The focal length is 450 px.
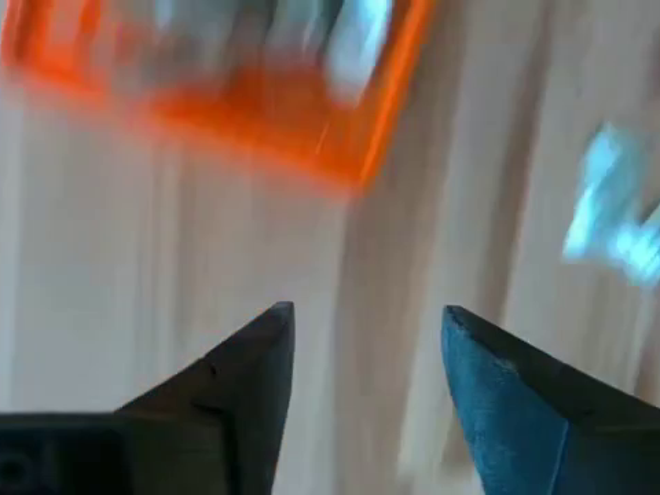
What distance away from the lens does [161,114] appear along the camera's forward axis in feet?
0.492

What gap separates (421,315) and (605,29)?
0.541 feet

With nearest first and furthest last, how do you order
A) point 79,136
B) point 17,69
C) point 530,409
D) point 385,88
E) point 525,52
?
point 530,409 < point 17,69 < point 385,88 < point 79,136 < point 525,52

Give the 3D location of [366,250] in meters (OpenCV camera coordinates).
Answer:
(0.017, 0.002, 0.206)

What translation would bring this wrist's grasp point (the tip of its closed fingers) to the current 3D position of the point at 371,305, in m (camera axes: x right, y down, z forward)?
(0.009, 0.007, 0.101)

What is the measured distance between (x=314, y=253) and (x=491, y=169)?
0.094 m

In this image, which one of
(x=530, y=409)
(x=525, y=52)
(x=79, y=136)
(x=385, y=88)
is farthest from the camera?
(x=525, y=52)

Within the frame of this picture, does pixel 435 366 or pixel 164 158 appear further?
pixel 435 366

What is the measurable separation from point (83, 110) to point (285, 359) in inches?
5.83

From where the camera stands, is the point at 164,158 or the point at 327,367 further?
the point at 327,367

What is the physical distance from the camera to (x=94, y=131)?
18.1 cm

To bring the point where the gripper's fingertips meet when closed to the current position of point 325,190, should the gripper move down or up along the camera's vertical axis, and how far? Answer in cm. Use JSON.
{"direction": "up", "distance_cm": 4.6}

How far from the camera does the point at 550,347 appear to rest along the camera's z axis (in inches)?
9.04

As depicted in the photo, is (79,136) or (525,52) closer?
(79,136)

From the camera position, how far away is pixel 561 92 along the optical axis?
8.41 inches

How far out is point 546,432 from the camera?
0.209 feet

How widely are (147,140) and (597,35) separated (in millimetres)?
215

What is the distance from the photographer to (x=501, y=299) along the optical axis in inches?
8.71

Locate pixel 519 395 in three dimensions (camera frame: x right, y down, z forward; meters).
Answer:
(0.030, 0.024, 0.071)

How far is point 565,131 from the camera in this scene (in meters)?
0.216

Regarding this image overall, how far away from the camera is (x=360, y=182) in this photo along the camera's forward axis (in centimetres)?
14.4

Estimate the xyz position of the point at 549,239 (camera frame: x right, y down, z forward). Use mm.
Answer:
(110, -4, 222)

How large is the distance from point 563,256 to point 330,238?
120 millimetres

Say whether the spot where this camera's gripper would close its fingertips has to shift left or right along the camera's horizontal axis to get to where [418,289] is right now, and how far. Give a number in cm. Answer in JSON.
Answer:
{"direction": "right", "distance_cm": 3.1}

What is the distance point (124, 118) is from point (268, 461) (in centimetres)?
15.4

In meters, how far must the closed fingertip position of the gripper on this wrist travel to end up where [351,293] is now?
0.098

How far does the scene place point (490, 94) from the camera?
20.7 cm
